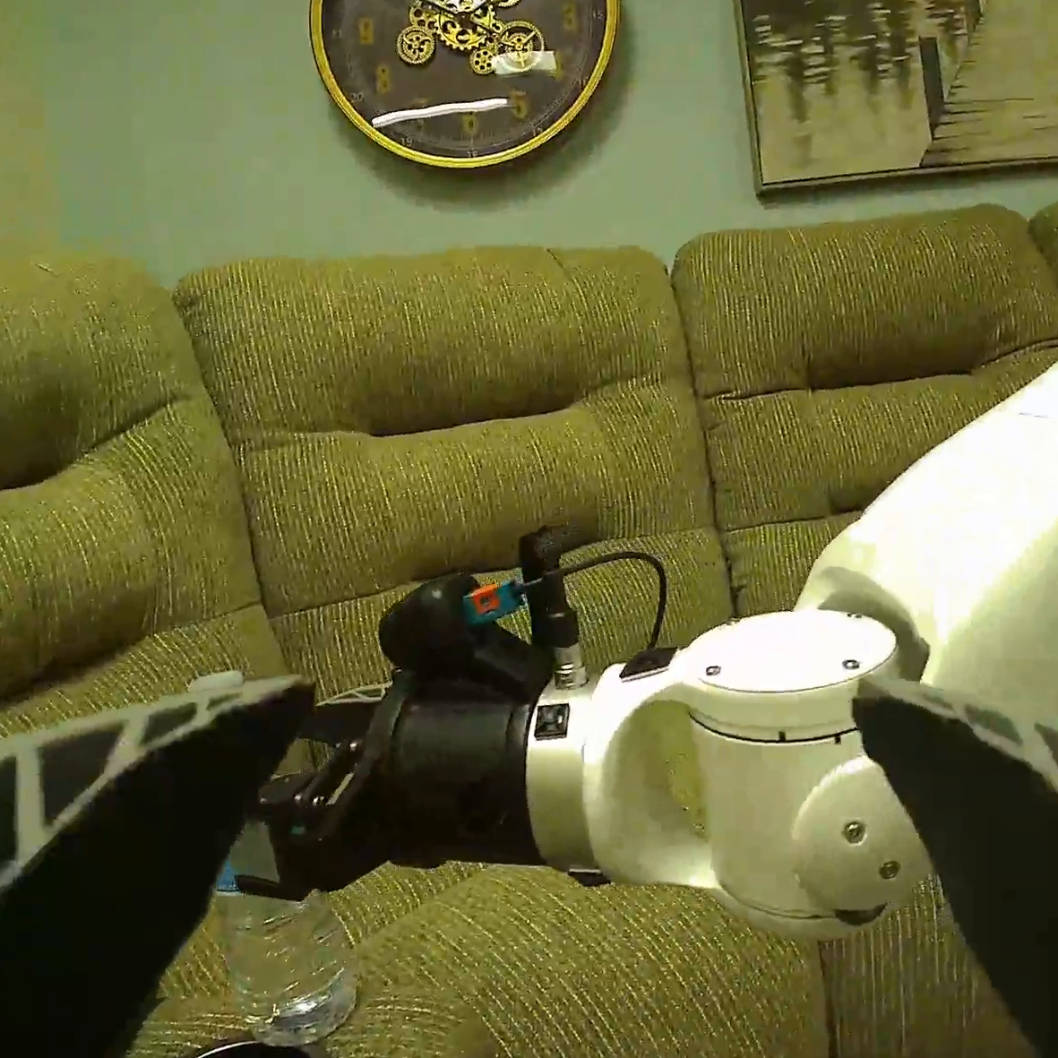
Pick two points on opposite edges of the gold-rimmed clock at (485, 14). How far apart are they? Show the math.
Real size ≈ 59.4 cm
Opposite edges: (311, 14), (618, 14)
Size in the image = 618 - 311 = 307 px
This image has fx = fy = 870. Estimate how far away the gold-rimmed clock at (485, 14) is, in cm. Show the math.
Depth = focal length × real size / size in the image = 870 × 59.4 / 307 = 168.3 cm
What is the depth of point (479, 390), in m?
1.212
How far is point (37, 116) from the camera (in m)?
1.669
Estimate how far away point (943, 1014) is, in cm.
65.7
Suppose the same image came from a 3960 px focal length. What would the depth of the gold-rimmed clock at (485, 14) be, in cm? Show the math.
Depth = focal length × real size / size in the image = 3960 × 59.4 / 307 = 766.2 cm
